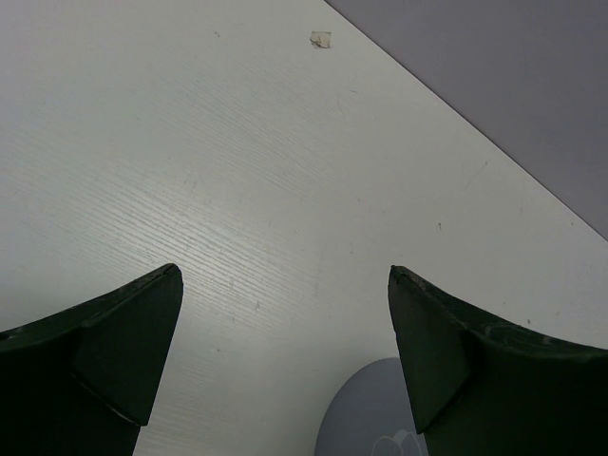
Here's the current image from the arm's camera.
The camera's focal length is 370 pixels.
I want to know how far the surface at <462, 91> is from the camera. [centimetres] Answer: Maybe 48.0 centimetres.
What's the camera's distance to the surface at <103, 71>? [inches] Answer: Maybe 12.4 inches.
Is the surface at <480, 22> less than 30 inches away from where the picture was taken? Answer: yes
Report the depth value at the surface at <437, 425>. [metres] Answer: Somewhere near 0.096 metres.
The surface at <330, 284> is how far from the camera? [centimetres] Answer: 38.4 centimetres.
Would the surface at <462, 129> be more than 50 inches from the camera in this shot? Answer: no
